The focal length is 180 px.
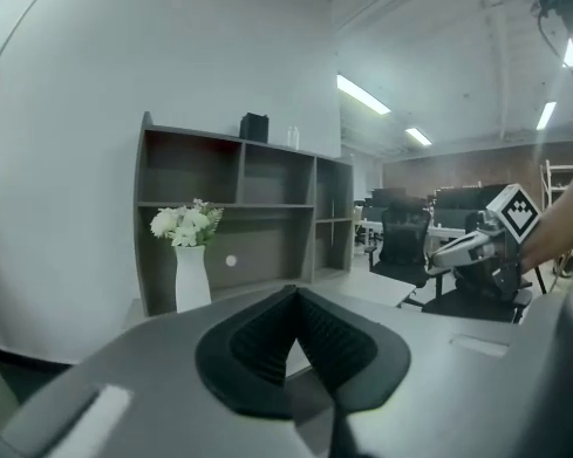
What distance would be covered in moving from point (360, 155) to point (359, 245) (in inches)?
114.60

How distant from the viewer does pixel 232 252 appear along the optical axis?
0.715m

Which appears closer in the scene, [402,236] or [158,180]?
[158,180]

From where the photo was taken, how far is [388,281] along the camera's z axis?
2.463ft

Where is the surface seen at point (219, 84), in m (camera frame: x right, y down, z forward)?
(-0.293, -0.599, 0.575)

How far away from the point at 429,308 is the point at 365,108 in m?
3.437

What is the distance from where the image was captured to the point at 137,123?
1.520ft

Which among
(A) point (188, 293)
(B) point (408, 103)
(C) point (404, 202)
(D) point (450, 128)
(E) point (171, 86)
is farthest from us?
(D) point (450, 128)

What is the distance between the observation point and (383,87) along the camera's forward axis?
2.045 m

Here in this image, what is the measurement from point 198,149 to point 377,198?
311.3 cm

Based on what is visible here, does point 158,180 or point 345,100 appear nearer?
point 158,180

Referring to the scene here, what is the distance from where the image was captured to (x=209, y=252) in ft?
2.192

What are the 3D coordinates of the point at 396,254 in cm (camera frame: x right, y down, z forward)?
(119.5, 31.0, 174.7)

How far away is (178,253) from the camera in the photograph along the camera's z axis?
1.340 feet

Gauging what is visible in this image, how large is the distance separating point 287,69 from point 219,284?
3.625 ft

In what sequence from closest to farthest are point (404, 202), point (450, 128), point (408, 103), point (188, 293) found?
point (188, 293)
point (404, 202)
point (408, 103)
point (450, 128)

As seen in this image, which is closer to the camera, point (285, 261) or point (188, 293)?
point (188, 293)

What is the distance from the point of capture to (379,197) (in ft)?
9.582

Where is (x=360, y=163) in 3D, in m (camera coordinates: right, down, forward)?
(2.294, -2.000, 4.942)

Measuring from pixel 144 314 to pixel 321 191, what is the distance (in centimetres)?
90.0

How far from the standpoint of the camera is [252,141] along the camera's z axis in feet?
1.810

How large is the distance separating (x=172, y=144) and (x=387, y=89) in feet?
10.678

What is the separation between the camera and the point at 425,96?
79.05 inches
